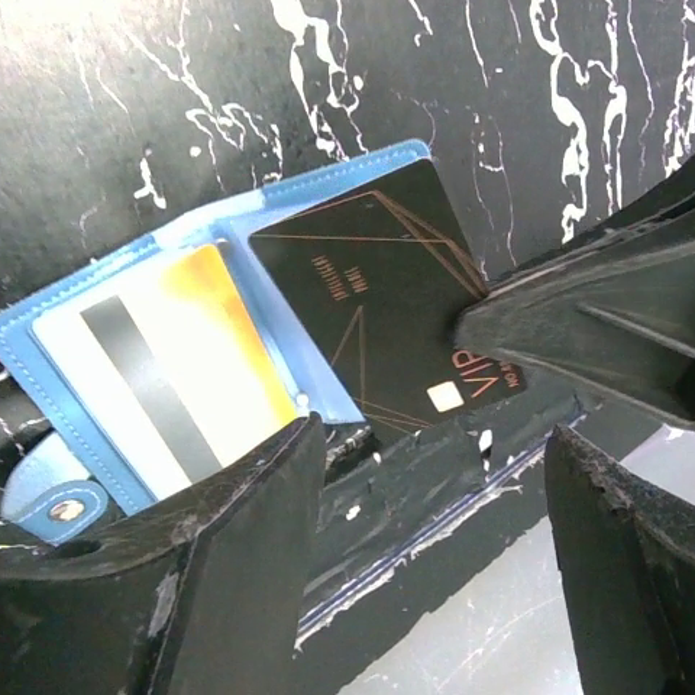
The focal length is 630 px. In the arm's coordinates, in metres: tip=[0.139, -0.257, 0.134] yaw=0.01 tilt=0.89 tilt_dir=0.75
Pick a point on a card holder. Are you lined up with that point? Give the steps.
Card holder: at (19, 339)
Where the gripper would land if lowered vertically: (229, 330)
Offset right in the picture ≈ -0.063 m
Offset up in the picture ≈ 0.008 m
Picture right, in the arm's axes = (cos(yaw), sin(yaw)) = (cos(0.01), sin(0.01)) = (1.000, 0.010)
Picture up, in the arm's axes = (-sin(yaw), cos(yaw)) = (-0.010, 1.000)
Move = offset right × picture right + offset up × picture up = -0.063 × (1.000, 0.010) + 0.008 × (-0.010, 1.000) = (-0.063, 0.007) m
New position = tip + move = (0.139, -0.257) + (-0.063, 0.007) = (0.076, -0.250) m
Distance to move = √((-0.063)² + 0.007²) = 0.063 m
Lined up (within 0.02 m)? 0.063 ≥ 0.02, so no
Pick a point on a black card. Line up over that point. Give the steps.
Black card: at (380, 283)
Where the gripper would land if lowered vertically: (229, 330)
Offset right in the picture ≈ 0.014 m
Offset up in the picture ≈ 0.027 m
Picture right, in the arm's axes = (cos(yaw), sin(yaw)) = (cos(0.01), sin(0.01)) = (1.000, 0.010)
Picture up, in the arm's axes = (-sin(yaw), cos(yaw)) = (-0.010, 1.000)
Move = offset right × picture right + offset up × picture up = 0.014 × (1.000, 0.010) + 0.027 × (-0.010, 1.000) = (0.014, 0.027) m
New position = tip + move = (0.139, -0.257) + (0.014, 0.027) = (0.153, -0.230) m
Distance to move = √(0.014² + 0.027²) = 0.030 m
Lined up to begin with (within 0.02 m)? 0.030 ≥ 0.02, so no
